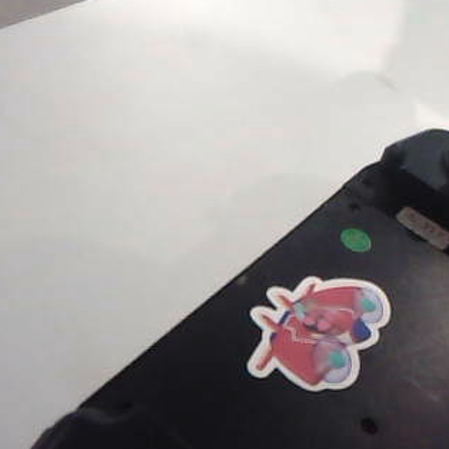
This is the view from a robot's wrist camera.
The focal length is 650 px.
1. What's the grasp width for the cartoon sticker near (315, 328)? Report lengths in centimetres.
3.4 cm.
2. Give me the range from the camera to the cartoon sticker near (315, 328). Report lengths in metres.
0.181 m.
